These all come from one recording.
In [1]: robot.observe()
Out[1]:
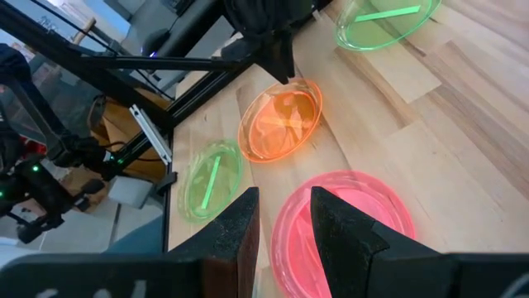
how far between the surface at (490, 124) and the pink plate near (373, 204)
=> Looks like 13.3 cm.
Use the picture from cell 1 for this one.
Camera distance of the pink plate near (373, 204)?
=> The depth is 28.2 cm.
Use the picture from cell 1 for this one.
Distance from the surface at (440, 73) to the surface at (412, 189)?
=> Looks like 14.6 cm.
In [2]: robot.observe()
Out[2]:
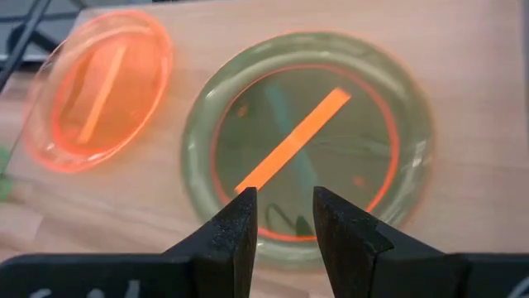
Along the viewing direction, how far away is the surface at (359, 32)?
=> 19.7 cm, roughly.
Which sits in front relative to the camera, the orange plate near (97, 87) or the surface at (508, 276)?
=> The surface at (508, 276), by the look of it.
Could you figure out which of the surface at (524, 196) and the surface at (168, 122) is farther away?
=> The surface at (168, 122) is the farther one.
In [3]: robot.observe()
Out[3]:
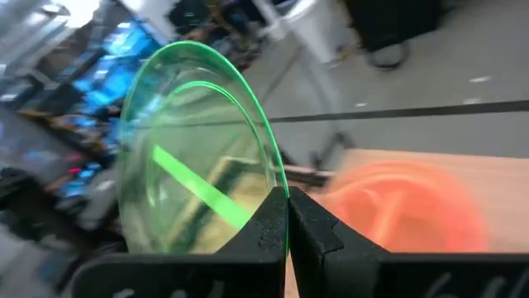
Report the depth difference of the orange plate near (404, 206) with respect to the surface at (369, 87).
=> Roughly -184.1 cm.
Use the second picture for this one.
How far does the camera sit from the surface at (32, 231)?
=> Depth: 41.0 cm.
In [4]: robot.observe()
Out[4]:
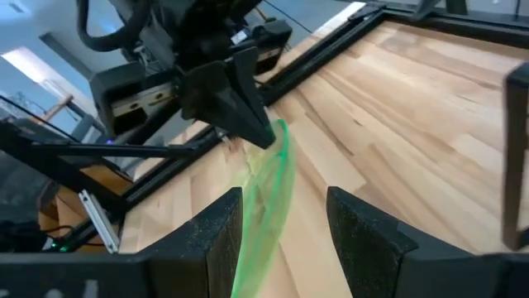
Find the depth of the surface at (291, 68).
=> I'd say 60.7 cm.
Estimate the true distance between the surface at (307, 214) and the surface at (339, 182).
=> I get 6.0 cm.
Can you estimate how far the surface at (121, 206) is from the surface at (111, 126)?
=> Estimated: 50.8 cm.
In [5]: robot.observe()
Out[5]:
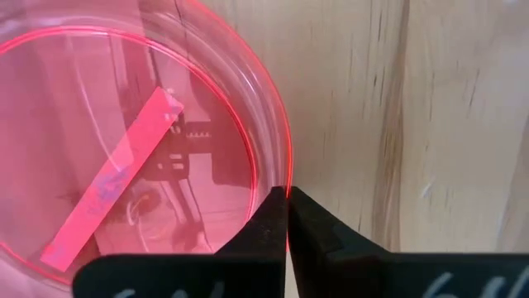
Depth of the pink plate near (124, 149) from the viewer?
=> About 10.8 cm from the camera.
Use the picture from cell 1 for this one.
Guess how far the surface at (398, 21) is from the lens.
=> About 38.7 cm.
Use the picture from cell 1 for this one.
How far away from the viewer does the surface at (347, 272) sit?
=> About 7.2 cm from the camera.
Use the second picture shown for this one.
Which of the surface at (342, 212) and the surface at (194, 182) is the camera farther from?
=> The surface at (194, 182) lies farther out.
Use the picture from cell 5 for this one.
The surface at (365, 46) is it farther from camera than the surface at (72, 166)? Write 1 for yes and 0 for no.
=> 0
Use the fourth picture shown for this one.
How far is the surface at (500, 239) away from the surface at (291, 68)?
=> Straight line: 48.4 cm.
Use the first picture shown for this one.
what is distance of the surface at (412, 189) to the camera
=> That's 26.8 cm.
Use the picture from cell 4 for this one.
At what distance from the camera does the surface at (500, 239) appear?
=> Approximately 22.4 cm.
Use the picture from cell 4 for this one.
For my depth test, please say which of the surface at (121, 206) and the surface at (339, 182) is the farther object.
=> The surface at (121, 206).
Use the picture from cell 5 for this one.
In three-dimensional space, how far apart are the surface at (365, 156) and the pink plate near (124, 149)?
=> Straight line: 9.6 cm.
